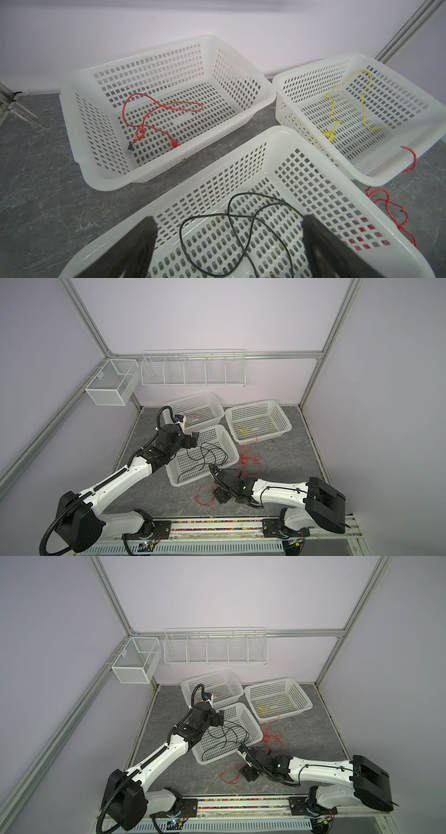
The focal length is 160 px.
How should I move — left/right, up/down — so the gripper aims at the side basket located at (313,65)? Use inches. Jog 9 in to the right and 2 in up.
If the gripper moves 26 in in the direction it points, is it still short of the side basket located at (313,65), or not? nope
